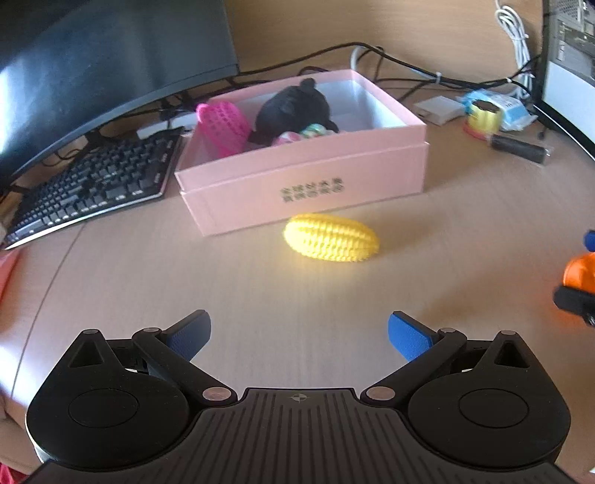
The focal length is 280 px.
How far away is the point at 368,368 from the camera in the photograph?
0.480 feet

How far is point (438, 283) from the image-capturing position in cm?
17.3

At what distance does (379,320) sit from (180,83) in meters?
0.373

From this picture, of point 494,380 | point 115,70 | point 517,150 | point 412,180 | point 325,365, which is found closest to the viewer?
point 494,380

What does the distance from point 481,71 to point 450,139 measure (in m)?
0.255

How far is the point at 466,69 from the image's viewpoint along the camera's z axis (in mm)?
362

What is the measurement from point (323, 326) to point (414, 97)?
0.391 m

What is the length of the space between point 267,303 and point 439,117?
0.318m

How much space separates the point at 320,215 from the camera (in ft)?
0.613

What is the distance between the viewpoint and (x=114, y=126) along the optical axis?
0.451 m

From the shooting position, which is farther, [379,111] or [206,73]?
[206,73]

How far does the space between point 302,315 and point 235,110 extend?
235mm

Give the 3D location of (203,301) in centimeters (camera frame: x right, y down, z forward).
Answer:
(-7.0, 4.1, 19.5)

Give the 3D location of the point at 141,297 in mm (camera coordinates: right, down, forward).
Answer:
(-133, 43, 206)

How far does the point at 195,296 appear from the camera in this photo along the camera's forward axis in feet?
0.653

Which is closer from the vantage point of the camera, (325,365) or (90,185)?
(325,365)

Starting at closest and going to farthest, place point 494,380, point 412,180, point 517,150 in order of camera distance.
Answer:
point 494,380, point 412,180, point 517,150

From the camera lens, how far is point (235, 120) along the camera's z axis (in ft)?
0.914

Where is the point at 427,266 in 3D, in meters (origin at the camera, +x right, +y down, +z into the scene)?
(0.091, 0.014, 0.183)

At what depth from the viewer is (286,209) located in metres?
0.225

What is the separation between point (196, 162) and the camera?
0.232 meters

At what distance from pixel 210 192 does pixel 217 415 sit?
0.580ft

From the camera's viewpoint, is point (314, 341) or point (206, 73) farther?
point (206, 73)
